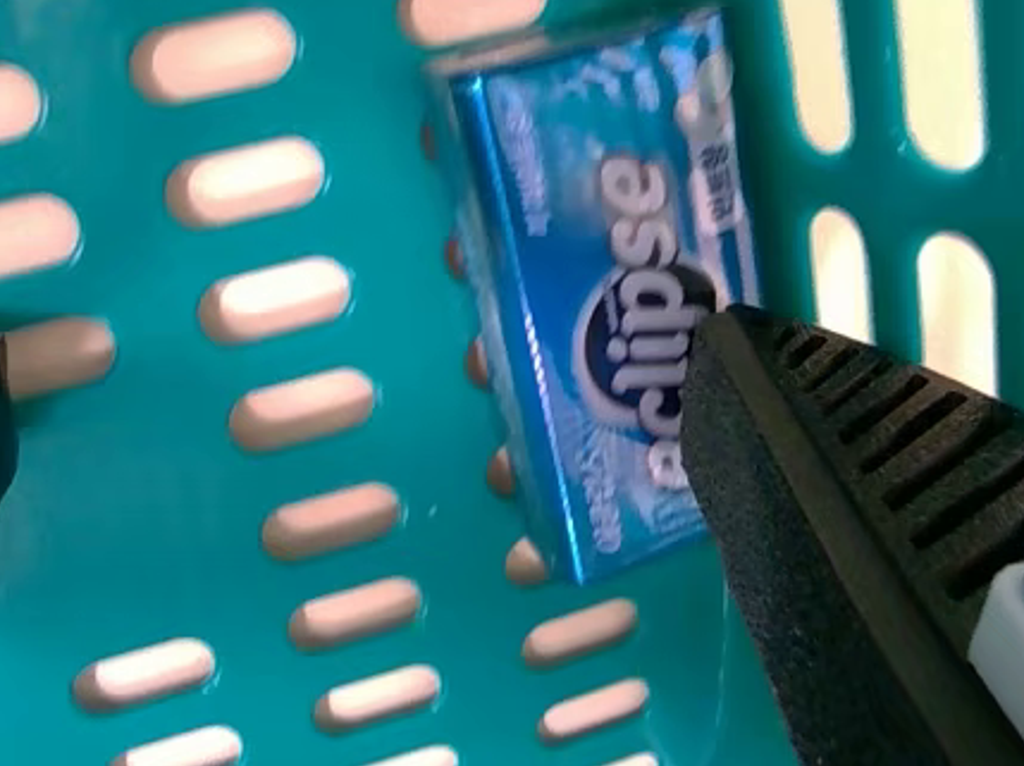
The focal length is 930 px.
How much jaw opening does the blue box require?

0.039 meters

